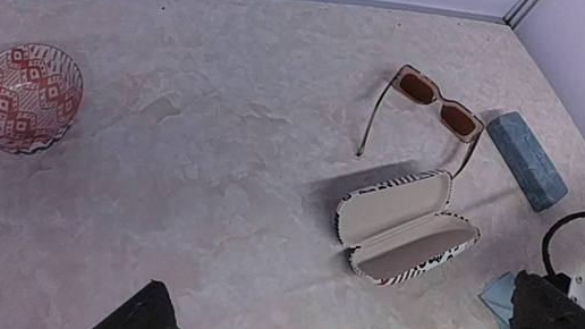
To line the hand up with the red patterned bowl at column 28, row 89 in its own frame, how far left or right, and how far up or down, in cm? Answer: left 31.4; down 3.8
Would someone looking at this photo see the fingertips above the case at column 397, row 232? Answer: no
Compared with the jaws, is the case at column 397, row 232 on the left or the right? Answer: right
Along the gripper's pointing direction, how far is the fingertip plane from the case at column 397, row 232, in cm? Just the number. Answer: 25.2
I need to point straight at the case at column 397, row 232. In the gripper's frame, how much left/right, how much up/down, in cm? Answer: right 6.3; down 21.7
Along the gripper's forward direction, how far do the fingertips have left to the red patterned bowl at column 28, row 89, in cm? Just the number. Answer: 23.6
